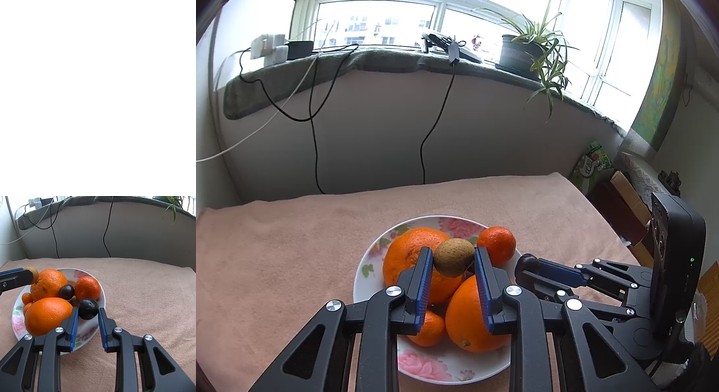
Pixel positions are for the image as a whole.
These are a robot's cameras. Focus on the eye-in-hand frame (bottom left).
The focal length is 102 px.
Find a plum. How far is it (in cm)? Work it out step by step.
Position in the image: (88, 309)
Opposite edges: (88, 298), (88, 320)
Apparent size = 320 - 298 = 22 px
True size ≈ 2.7 cm
Distance = focal length * true size / apparent size = 102 * 2.7 / 22 = 12.5 cm
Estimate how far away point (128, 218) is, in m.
0.29
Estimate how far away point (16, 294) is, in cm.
23.4
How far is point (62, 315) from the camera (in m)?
0.12
